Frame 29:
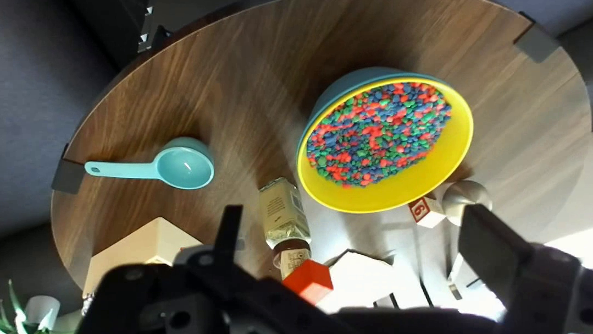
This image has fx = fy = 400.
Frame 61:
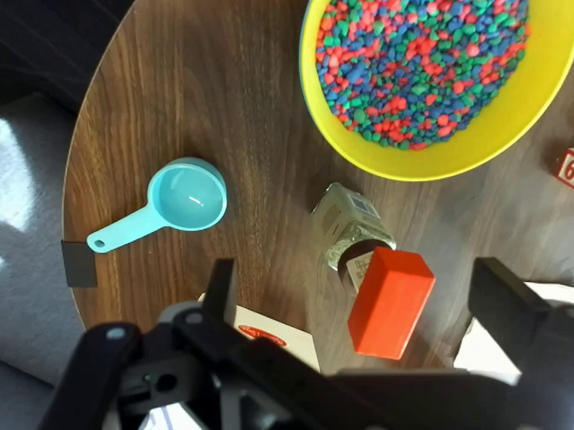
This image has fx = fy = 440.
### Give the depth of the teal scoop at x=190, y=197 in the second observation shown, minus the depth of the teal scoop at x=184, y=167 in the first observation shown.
-8.0 cm

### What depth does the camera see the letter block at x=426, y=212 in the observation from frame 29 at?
56.2 cm

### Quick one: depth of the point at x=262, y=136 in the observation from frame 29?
45.7 cm

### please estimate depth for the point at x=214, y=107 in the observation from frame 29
41.9 cm

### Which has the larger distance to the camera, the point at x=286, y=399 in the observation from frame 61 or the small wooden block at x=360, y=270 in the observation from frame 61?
the small wooden block at x=360, y=270 in the observation from frame 61

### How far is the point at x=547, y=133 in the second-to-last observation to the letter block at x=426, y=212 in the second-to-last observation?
18.0 cm

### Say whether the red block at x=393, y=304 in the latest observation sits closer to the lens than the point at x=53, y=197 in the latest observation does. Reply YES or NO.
YES

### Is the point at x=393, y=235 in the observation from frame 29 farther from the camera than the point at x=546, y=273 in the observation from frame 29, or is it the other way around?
the point at x=393, y=235 in the observation from frame 29

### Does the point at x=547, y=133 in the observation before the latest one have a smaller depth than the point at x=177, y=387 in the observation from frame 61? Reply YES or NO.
NO

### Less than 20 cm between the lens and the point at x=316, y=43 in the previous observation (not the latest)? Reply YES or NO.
NO

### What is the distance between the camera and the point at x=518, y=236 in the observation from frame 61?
44.6 cm

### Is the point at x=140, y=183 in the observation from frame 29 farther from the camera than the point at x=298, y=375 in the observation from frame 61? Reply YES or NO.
YES

